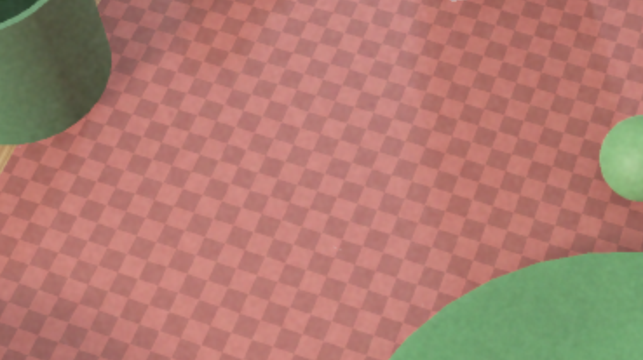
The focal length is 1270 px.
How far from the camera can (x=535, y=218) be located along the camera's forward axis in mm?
584

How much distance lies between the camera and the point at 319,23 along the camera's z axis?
25.40 inches

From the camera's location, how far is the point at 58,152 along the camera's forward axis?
61.4cm

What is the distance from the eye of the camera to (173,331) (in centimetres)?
56.4

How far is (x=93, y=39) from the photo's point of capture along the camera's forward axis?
60.2 cm
